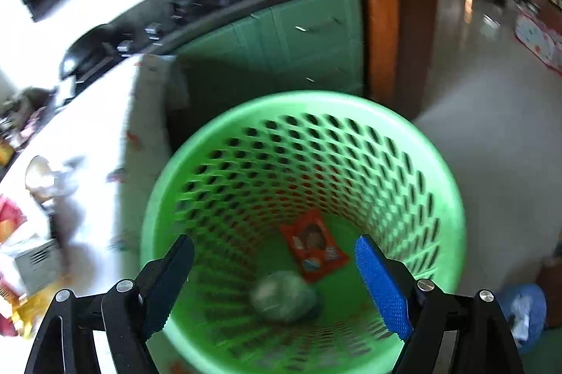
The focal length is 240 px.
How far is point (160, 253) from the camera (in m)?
0.187
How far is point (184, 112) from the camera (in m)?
0.711
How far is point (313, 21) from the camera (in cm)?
64.5
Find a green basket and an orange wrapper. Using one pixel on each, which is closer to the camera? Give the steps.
Green basket: at (429, 166), depth ≈ 17.2 cm
Orange wrapper: at (313, 244), depth ≈ 37.1 cm
Comparison: 17.2 < 37.1
Closer to the camera: green basket
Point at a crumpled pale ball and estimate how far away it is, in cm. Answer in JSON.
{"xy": [283, 297], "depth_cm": 27.3}
